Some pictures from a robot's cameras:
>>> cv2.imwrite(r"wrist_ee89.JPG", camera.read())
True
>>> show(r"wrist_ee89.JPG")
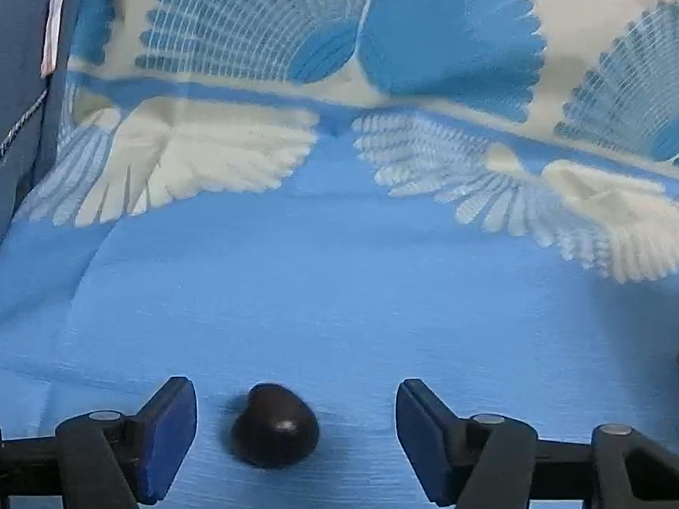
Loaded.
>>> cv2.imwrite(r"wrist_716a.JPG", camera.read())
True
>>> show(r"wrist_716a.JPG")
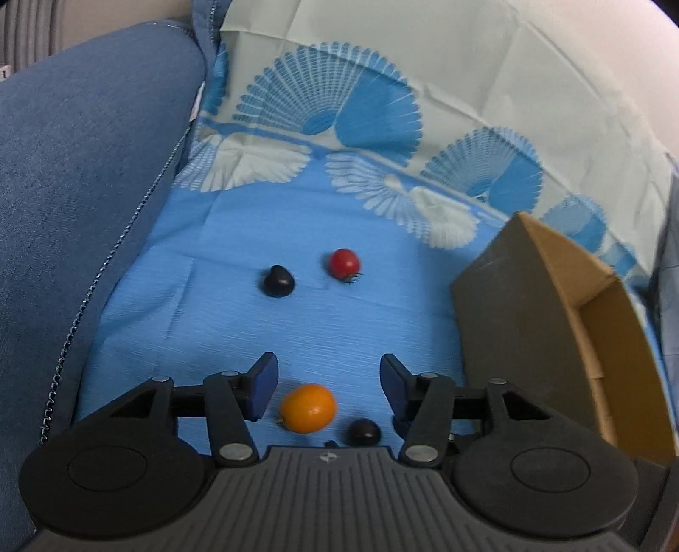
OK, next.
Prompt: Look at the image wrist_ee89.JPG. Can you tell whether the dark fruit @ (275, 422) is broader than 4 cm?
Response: no

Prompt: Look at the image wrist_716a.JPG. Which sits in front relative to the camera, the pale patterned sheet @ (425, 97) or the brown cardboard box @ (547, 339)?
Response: The brown cardboard box is in front.

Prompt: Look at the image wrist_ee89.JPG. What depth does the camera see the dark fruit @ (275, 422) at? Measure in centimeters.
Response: Estimated at 18 cm.

